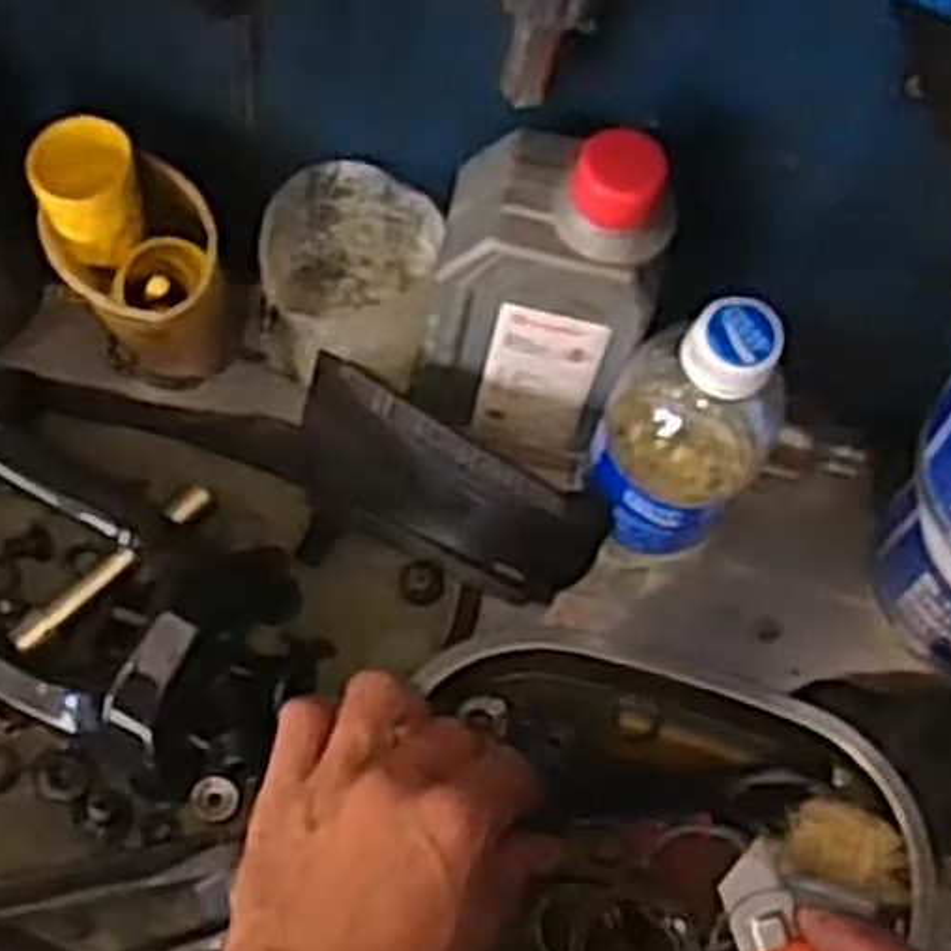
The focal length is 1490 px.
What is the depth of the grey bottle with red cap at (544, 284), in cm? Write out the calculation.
Endpoints: (622, 126), (532, 471)
Real size ≈ 13.5 cm
Size in the image = √((622 - 532)² + (471 - 126)²) = 357 px
Distance from the camera = focal length · real size / size in the image = 1490 · 13.5 / 357 = 56.3 cm
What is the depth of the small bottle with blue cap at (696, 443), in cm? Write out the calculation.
Endpoints: (758, 299), (630, 555)
Real size ≈ 10.8 cm
Size in the image = √((758 - 630)² + (555 - 299)²) = 286 px
Distance from the camera = focal length · real size / size in the image = 1490 · 10.8 / 286 = 56.3 cm
